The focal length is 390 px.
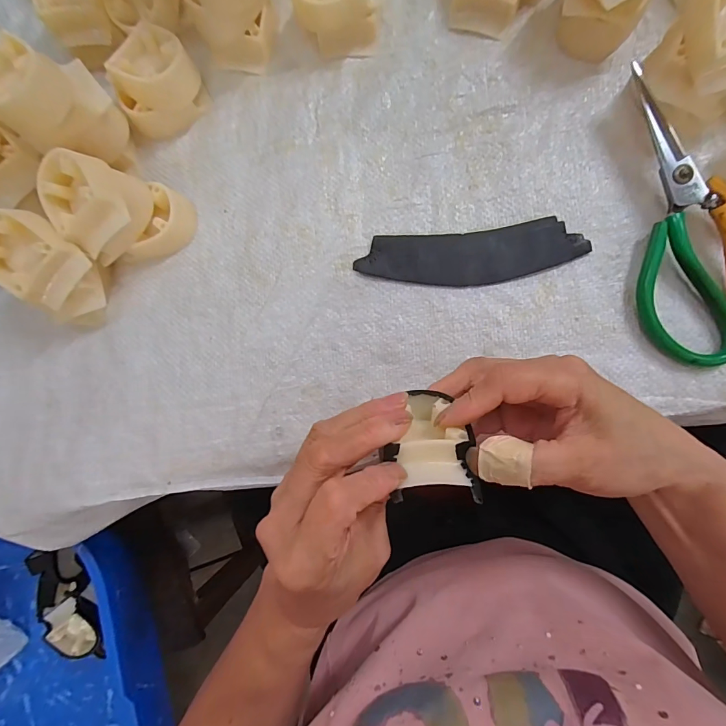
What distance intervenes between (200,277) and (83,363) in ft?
0.377

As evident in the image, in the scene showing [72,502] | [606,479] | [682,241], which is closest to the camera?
[606,479]

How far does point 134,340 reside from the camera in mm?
308

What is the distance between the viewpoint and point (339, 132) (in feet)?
0.991

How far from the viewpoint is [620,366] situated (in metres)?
0.264

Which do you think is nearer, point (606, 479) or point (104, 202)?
point (606, 479)

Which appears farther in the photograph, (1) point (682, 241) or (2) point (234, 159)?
(2) point (234, 159)

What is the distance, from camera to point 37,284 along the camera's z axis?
269mm

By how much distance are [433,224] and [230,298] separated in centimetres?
16.0

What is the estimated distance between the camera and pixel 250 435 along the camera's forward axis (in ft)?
0.946

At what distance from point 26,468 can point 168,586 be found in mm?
350

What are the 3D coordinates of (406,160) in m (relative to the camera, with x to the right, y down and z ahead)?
(0.032, -0.149, 0.295)

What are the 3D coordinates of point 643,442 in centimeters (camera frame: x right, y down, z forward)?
(13.1, 3.7, 17.7)

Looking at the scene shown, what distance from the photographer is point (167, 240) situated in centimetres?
30.1

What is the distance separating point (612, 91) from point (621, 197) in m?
0.077

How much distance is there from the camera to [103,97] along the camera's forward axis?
283 millimetres

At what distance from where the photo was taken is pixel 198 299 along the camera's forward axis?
304mm

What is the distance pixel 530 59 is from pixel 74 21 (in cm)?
35.3

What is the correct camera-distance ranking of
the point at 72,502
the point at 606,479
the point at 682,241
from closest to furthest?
the point at 606,479, the point at 682,241, the point at 72,502

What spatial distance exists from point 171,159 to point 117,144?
0.036 m

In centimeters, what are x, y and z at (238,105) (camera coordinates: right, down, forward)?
(-9.6, -19.9, 31.5)

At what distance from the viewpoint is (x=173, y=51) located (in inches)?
11.30

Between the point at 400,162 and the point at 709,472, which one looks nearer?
the point at 709,472
